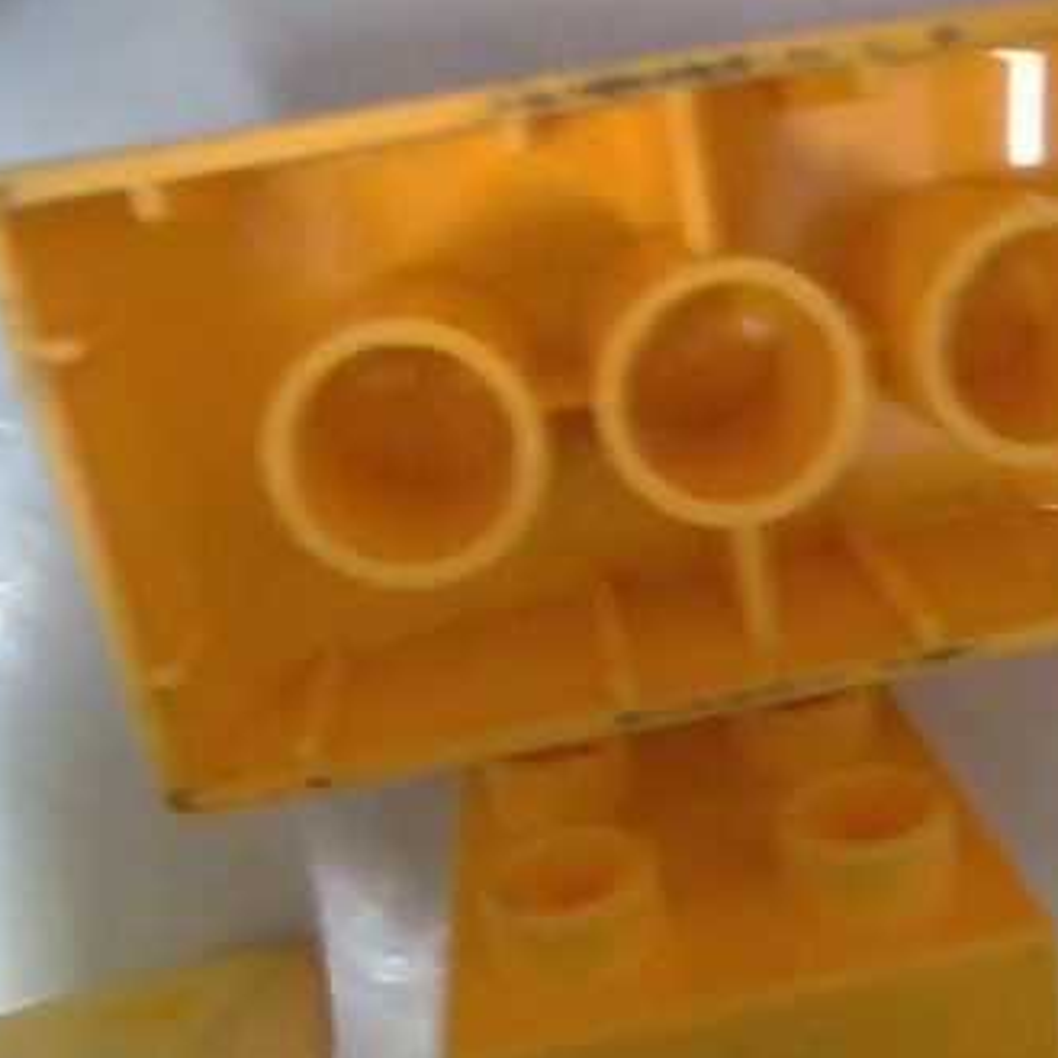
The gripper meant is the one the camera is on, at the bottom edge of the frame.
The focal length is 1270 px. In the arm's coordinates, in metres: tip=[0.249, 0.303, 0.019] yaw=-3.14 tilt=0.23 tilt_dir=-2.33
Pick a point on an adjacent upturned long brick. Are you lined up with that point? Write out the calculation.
Adjacent upturned long brick: at (693, 381)
Going straight down, the gripper lands at: (703, 1008)
Gap right in the image ≈ -0.002 m
Gap up in the image ≈ 0.048 m
Image right, in the arm's axes = (cos(yaw), sin(yaw)) = (cos(-3.14), sin(-3.14)) = (-1.000, -0.002)
Image up, in the arm's axes = (-sin(yaw), cos(yaw)) = (0.002, -1.000)
Move = gap right × image right + gap up × image up = -0.002 × (-1.000, -0.002) + 0.048 × (0.002, -1.000) = (0.002, -0.048) m
Target = tip + move = (0.249, 0.303) + (0.002, -0.048) = (0.251, 0.255) m
Length of the move = √(0.002² + (-0.048)²) = 0.048 m
Lined up (within 0.02 m)? 0.048 ≥ 0.02, so no
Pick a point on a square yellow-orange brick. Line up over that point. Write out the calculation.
Square yellow-orange brick: at (741, 992)
Going straight down, the gripper lands at: (703, 1008)
Gap right in the image ≈ -0.002 m
Gap up in the image ≈ 0.021 m
Image right, in the arm's axes = (cos(yaw), sin(yaw)) = (cos(-3.14), sin(-3.14)) = (-1.000, -0.002)
Image up, in the arm's axes = (-sin(yaw), cos(yaw)) = (0.002, -1.000)
Move = gap right × image right + gap up × image up = -0.002 × (-1.000, -0.002) + 0.021 × (0.002, -1.000) = (0.002, -0.021) m
Target = tip + move = (0.249, 0.303) + (0.002, -0.021) = (0.251, 0.282) m
Length of the move = √(0.002² + (-0.021)²) = 0.021 m
Lined up already (within 0.02 m)? 0.021 ≥ 0.02, so no
